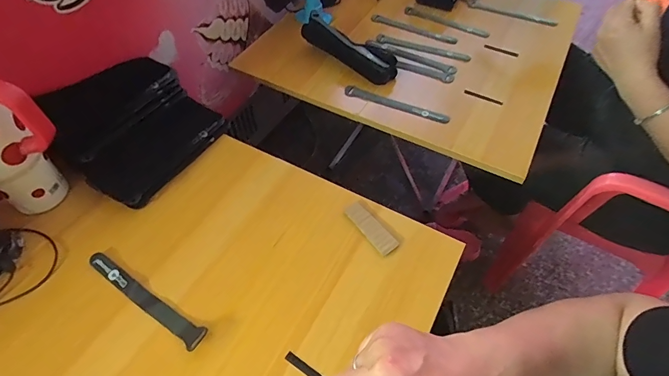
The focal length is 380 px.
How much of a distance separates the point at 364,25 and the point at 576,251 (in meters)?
0.886

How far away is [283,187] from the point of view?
0.509m

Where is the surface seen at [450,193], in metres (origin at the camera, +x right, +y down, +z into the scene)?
(0.369, 0.019, 1.216)

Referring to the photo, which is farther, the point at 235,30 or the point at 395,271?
the point at 235,30

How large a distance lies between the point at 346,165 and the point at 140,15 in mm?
755

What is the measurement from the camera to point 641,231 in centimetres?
70.8

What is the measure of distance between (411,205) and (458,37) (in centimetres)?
57.7

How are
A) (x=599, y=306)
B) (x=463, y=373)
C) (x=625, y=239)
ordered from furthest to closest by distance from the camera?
(x=625, y=239), (x=599, y=306), (x=463, y=373)

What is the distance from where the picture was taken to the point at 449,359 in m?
0.271

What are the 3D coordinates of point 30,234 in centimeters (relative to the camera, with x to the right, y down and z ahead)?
(-40.0, 6.1, 50.1)

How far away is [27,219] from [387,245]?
48.0 cm

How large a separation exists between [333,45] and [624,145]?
634mm

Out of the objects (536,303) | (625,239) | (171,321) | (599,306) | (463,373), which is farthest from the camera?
(536,303)

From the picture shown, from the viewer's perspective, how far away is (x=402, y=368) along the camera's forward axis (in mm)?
250

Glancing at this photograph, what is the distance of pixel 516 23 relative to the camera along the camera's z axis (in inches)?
35.27

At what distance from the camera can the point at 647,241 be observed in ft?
2.382

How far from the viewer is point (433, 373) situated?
256mm

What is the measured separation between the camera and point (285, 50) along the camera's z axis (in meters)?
0.783

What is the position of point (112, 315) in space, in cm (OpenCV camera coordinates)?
(-26.2, 15.1, 45.0)

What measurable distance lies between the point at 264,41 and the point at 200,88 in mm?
169

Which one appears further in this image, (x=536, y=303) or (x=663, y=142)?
(x=536, y=303)

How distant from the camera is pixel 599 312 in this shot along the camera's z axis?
35.8 cm

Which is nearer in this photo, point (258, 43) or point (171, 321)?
point (171, 321)
